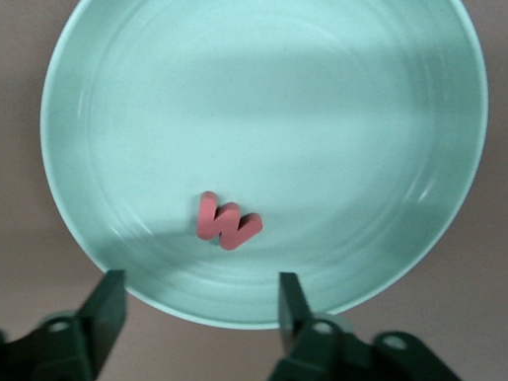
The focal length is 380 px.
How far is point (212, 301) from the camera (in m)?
0.207
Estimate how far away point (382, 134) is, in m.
0.193
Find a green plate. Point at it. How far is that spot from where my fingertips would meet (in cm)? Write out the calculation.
Where the fingertips would meet: at (204, 290), depth ≈ 16.4 cm
Green plate: at (278, 63), depth ≈ 17.9 cm
Ahead = object depth − fingertip depth = 17.9 − 16.4 = 1.5 cm
Right of the fingertips ≈ 3.4 cm
Down from the fingertips ≈ -10.1 cm
Distance = √(ahead² + right² + down²) = √(1.5² + 3.4² + (-10.1)²) = 10.8 cm
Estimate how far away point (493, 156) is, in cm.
20.6
